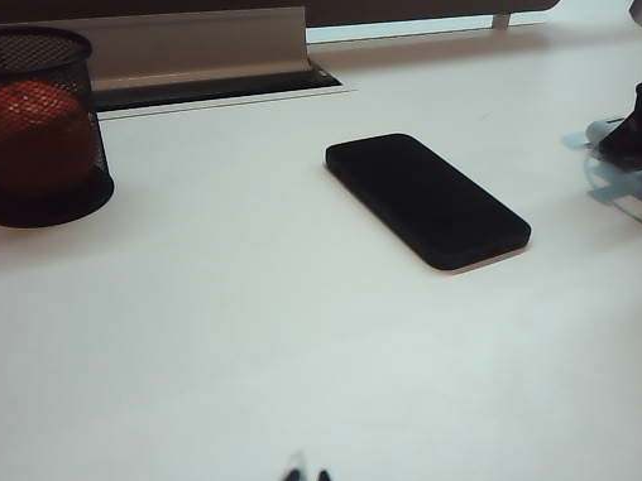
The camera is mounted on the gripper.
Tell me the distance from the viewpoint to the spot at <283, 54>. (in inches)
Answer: About 25.6 inches
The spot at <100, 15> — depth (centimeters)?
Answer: About 59.3 centimeters
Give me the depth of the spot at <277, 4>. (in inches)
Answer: About 25.7 inches
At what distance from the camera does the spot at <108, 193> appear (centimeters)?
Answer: About 40.3 centimeters
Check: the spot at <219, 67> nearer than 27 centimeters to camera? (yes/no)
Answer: No
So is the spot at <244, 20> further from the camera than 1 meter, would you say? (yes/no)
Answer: No
